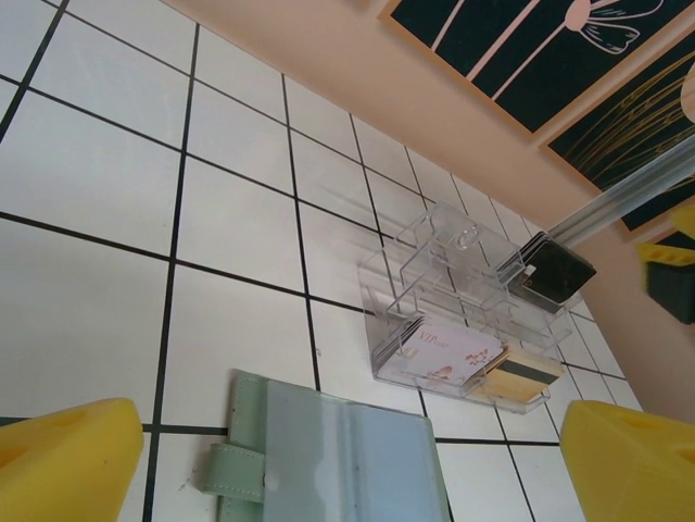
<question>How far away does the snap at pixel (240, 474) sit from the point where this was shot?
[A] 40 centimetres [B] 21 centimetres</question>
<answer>B</answer>
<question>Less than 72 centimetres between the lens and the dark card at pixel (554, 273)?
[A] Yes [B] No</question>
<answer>A</answer>
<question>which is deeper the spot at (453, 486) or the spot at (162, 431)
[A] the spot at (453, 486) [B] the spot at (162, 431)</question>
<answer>A</answer>
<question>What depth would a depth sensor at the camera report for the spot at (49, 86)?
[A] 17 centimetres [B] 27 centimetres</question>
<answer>B</answer>
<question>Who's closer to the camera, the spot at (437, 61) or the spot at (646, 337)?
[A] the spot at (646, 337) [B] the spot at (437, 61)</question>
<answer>B</answer>
